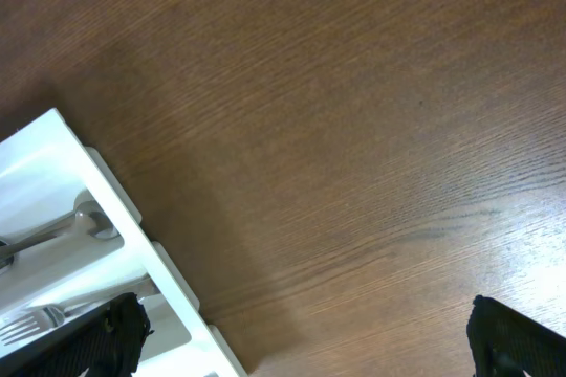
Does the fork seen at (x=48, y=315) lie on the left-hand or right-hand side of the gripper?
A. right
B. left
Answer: B.
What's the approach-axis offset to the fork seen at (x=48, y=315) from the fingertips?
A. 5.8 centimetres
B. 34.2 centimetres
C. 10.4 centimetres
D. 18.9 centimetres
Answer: D.
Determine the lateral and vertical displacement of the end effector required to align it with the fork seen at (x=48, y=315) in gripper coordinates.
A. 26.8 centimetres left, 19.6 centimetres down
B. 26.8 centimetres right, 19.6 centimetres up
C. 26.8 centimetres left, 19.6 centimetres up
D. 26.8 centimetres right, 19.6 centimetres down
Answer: A.
